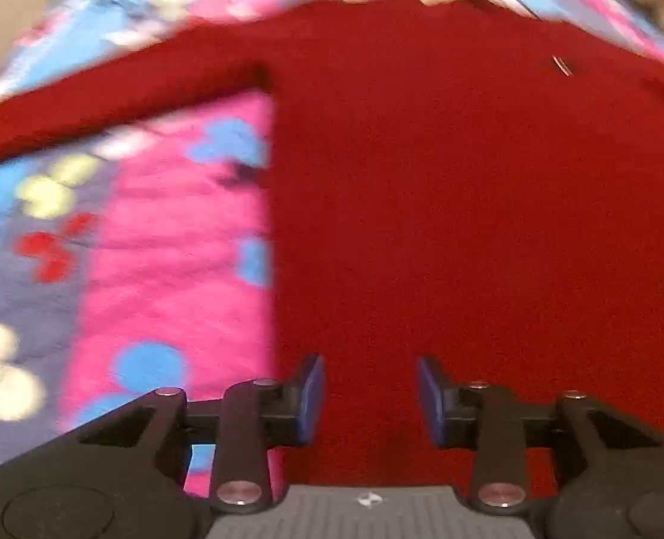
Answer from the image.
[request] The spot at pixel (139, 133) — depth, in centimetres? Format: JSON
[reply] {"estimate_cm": 33.7}
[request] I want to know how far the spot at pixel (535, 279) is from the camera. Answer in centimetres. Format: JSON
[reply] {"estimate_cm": 25.4}
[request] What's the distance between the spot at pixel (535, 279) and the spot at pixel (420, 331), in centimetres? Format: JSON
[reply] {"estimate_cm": 8.5}
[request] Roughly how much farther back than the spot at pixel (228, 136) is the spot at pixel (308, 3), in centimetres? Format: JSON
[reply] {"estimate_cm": 14.8}
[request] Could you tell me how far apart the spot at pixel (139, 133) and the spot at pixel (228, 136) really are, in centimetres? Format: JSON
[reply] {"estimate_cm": 8.0}
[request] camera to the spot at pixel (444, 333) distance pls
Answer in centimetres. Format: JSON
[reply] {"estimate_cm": 23.3}
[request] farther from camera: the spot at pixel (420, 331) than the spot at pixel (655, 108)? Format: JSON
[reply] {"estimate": false}
